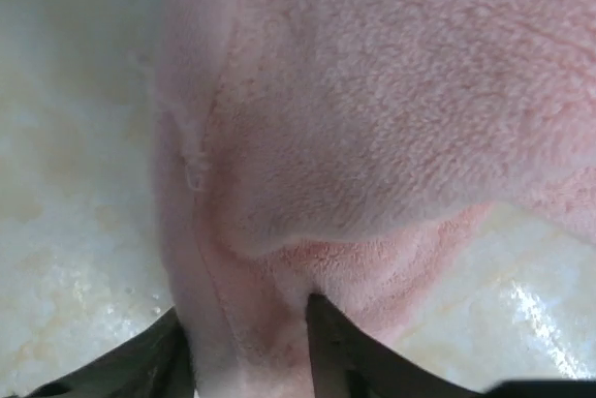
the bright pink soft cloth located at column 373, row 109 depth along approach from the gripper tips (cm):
2.6
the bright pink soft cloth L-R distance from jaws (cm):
right 3.3
